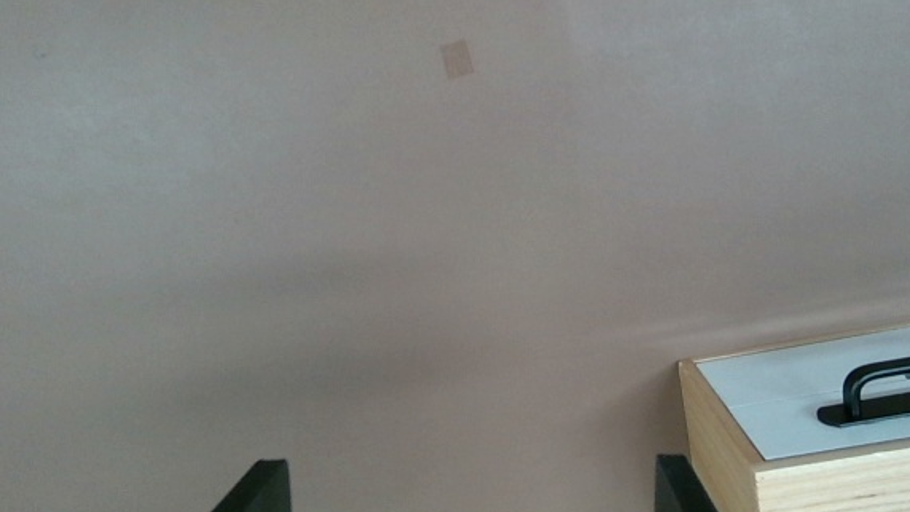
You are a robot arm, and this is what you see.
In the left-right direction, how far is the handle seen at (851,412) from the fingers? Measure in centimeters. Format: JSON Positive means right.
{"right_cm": 24.1}
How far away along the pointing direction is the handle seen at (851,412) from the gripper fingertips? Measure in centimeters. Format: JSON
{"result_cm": 25.1}
